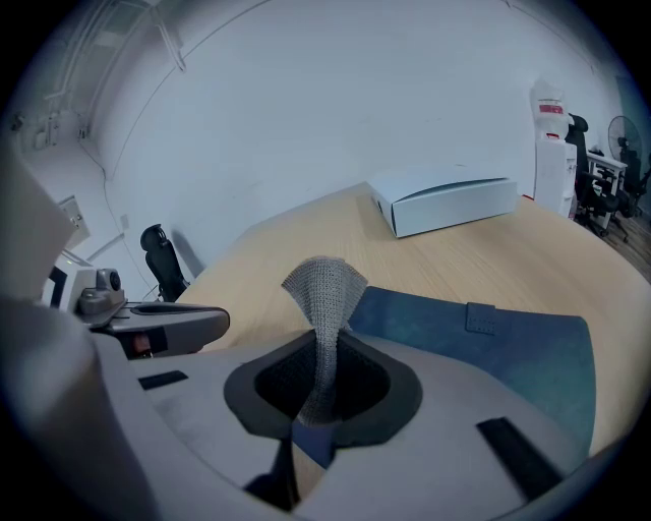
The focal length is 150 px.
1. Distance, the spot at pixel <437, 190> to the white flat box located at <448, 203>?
roughly 2.4 cm
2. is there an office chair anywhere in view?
Yes, in the background.
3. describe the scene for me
A gripper is holding a piece of knitted fabric above a wooden table in an office-like room. A closed box and a flat folder-like item sit on the table. Chairs, a water dispenser and a fan are in the background by a plain wall.
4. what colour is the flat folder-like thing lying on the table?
It's dark blue-teal.
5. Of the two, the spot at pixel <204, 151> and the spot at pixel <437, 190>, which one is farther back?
the spot at pixel <204, 151>
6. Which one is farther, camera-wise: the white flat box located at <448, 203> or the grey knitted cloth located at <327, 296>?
the white flat box
